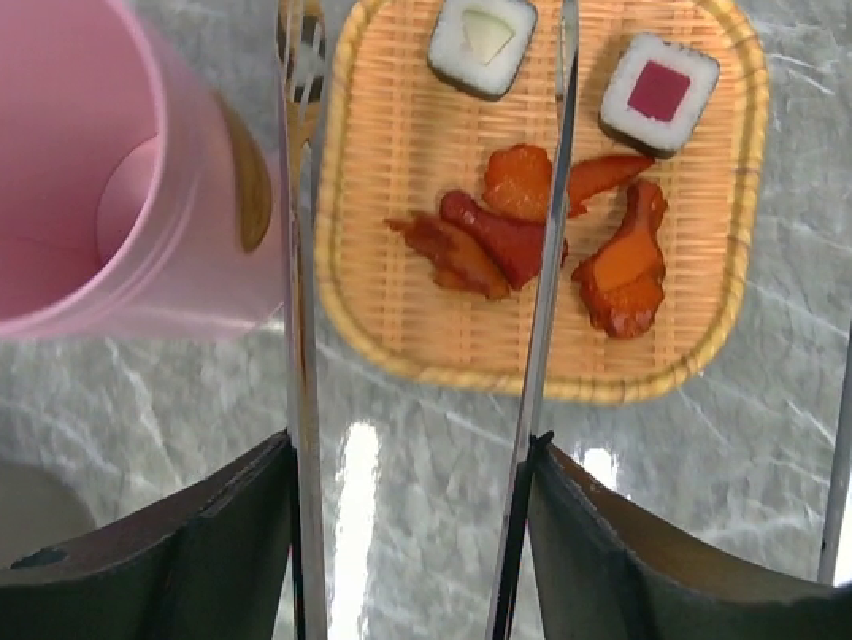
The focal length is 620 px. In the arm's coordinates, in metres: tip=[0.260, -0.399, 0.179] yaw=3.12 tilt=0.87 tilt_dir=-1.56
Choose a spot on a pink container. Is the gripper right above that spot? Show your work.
Pink container: at (84, 153)
Where the gripper would land: (437, 406)
Gap right in the image ≈ -0.152 m
Gap up in the image ≈ 0.110 m
Image right, in the arm's axes = (cos(yaw), sin(yaw)) = (cos(3.12), sin(3.12)) = (-1.000, 0.022)
Image up, in the arm's axes = (-sin(yaw), cos(yaw)) = (-0.022, -1.000)
Move = gap right · image right + gap up · image up = -0.152 · (-1.000, 0.022) + 0.110 · (-0.022, -1.000) = (0.150, -0.113) m
New position = tip + move = (0.260, -0.399) + (0.150, -0.113) = (0.410, -0.512) m
Distance to move = √(0.150² + (-0.113)²) = 0.188 m
Lined up (within 0.02 m)? 0.188 ≥ 0.02, so no
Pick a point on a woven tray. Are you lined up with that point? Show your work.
Woven tray: at (410, 140)
Where the gripper would land: (437, 406)
Gap right in the image ≈ -0.014 m
Gap up in the image ≈ 0.127 m
Image right, in the arm's axes = (cos(yaw), sin(yaw)) = (cos(3.12), sin(3.12)) = (-1.000, 0.022)
Image up, in the arm's axes = (-sin(yaw), cos(yaw)) = (-0.022, -1.000)
Move = gap right · image right + gap up · image up = -0.014 · (-1.000, 0.022) + 0.127 · (-0.022, -1.000) = (0.011, -0.127) m
New position = tip + move = (0.260, -0.399) + (0.011, -0.127) = (0.271, -0.526) m
Distance to move = √(0.011² + (-0.127)²) = 0.127 m
Lined up (within 0.02 m)? 0.127 ≥ 0.02, so no
